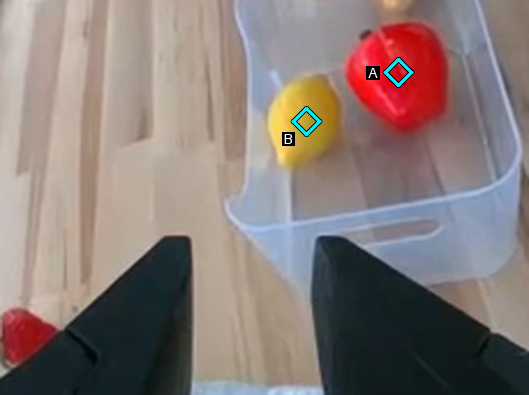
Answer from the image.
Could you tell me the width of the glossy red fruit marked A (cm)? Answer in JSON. {"value_cm": 5.8}
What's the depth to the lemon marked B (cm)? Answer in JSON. {"value_cm": 46.8}
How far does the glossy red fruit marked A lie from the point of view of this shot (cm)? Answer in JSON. {"value_cm": 44.2}
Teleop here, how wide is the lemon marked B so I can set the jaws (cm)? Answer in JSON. {"value_cm": 4.8}
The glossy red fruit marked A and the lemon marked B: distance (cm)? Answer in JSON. {"value_cm": 6.4}
